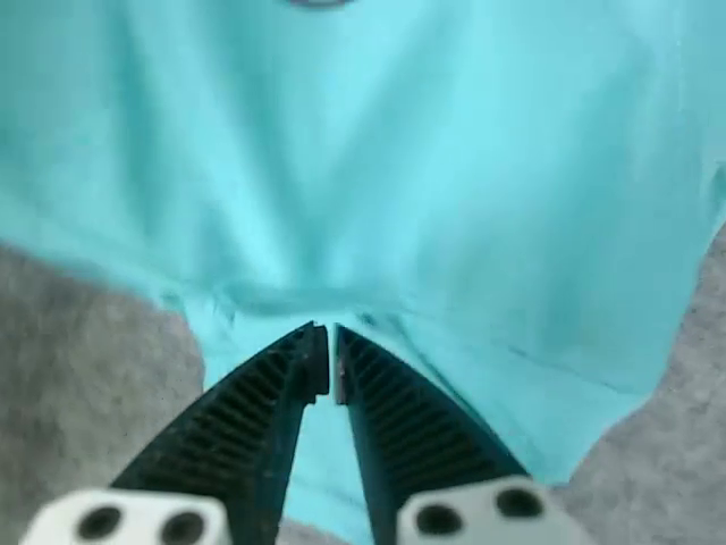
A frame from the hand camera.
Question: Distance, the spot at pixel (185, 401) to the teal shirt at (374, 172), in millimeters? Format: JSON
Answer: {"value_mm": 107}

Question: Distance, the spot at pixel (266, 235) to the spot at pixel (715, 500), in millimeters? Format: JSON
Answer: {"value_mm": 185}

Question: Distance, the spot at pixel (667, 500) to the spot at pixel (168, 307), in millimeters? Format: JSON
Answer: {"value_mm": 189}

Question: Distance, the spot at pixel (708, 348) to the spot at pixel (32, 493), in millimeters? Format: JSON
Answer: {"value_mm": 252}

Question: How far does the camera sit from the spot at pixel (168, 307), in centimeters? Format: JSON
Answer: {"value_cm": 16.7}

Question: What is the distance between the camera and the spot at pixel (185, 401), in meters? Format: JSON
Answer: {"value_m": 0.184}

